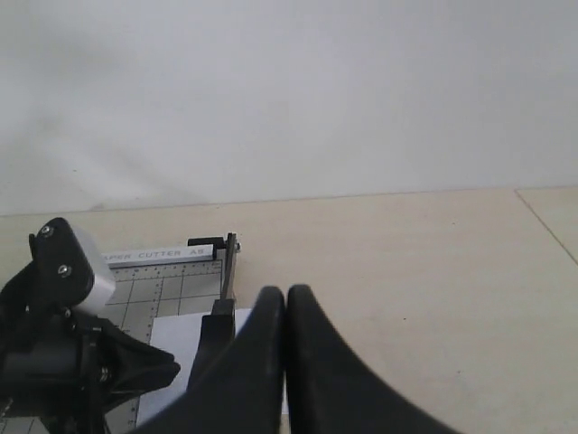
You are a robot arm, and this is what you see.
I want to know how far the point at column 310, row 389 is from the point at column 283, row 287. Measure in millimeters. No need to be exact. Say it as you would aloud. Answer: four hundred thirty-four millimetres
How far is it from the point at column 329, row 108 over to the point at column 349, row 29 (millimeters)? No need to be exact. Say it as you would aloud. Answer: ninety-seven millimetres
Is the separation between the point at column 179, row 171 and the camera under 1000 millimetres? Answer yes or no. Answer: yes
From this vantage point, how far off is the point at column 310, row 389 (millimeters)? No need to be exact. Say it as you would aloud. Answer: seventy-one millimetres
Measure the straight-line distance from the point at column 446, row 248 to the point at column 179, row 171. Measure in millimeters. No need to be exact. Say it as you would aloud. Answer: three hundred fifty-eight millimetres
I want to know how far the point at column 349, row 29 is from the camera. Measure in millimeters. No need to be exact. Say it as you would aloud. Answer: four hundred ninety-nine millimetres
